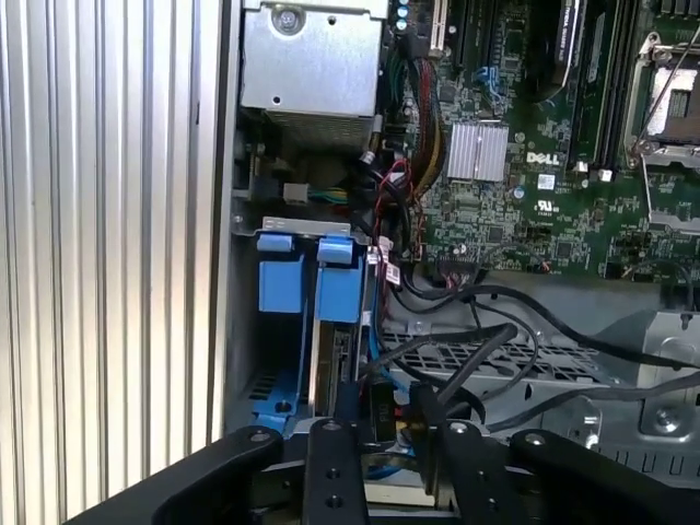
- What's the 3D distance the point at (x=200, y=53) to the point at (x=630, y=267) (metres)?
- Close to 0.399 m.
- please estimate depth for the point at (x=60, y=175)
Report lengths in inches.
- That's 14.4 in.
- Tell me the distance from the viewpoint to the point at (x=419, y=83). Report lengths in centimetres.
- Maybe 27.4 cm.
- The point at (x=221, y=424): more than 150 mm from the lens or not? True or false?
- true
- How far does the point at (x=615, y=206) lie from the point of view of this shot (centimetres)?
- Maybe 35.4 cm.
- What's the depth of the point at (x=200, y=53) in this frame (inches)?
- Looks like 14.1 in.
